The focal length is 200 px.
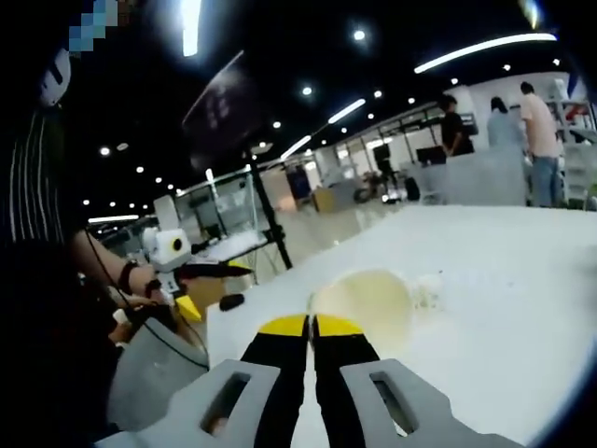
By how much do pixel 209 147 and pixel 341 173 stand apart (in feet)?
17.394

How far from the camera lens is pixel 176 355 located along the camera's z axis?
0.938 ft

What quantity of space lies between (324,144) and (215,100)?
17.780 feet

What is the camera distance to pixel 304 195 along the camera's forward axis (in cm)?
590.6

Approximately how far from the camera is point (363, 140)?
210.68 inches

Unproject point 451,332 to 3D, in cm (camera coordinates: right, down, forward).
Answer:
(25.3, 18.8, 24.6)

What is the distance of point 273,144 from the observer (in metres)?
5.647

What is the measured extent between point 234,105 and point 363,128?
5.606m

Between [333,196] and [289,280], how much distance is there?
5.182m

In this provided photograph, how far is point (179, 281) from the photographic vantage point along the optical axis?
26.8cm

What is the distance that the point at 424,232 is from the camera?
2.262 feet

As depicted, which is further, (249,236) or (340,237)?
(340,237)

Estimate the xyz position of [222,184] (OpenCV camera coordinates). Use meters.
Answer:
(-2.836, -1.402, 6.004)

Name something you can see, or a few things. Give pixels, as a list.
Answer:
- carried cup (366, 301)

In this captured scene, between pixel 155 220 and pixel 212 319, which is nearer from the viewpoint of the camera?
pixel 212 319

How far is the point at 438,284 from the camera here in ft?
0.940

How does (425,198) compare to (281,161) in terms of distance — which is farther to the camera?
(281,161)

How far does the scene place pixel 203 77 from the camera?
6.049ft
